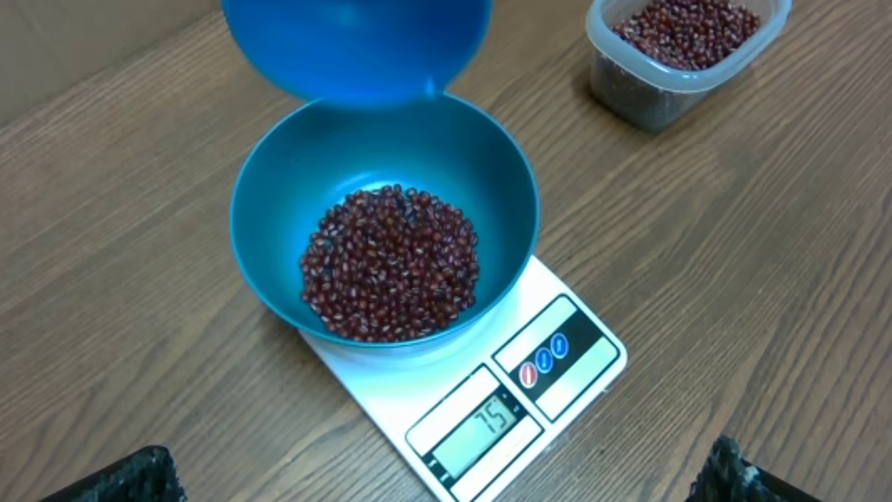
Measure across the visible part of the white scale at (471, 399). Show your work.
Actual size ≈ 15.1 cm
Edges: (383, 432), (558, 278)
Size in the image = sqrt((558 - 383)^2 + (432 - 278)^2) = 233 px
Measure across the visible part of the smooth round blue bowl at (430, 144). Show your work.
Actual size ≈ 16.7 cm
Edges: (231, 231), (538, 214)
Size in the image = sqrt((538 - 231)^2 + (231 - 214)^2) = 307 px
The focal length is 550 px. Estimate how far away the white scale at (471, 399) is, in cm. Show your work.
Depth = focal length * actual size / size in the image = 550 * 15.1 / 233 = 35.6 cm
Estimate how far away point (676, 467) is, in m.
0.337
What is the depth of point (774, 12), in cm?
42.2
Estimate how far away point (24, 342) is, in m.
0.363
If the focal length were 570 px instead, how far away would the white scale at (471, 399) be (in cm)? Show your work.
Depth = focal length * actual size / size in the image = 570 * 15.1 / 233 = 36.9 cm
